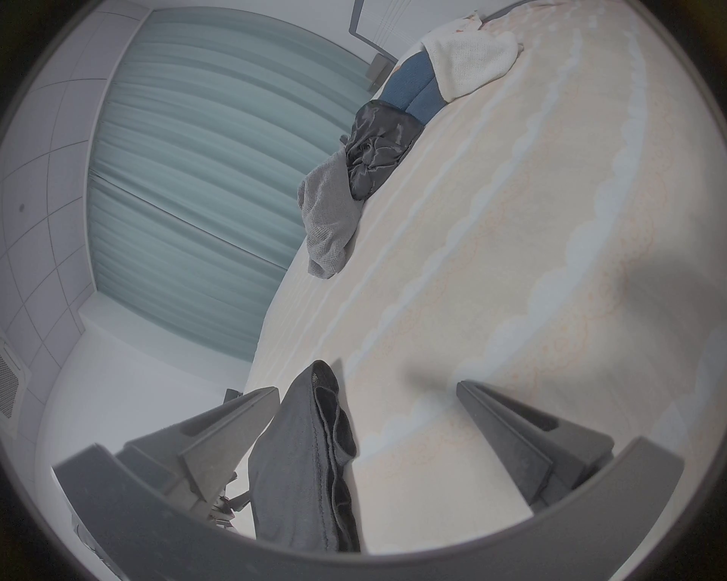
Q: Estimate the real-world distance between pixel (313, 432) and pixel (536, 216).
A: 21.7 cm
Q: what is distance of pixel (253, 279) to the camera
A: 169.0 cm
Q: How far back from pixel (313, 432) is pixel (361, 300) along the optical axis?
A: 7.0 cm
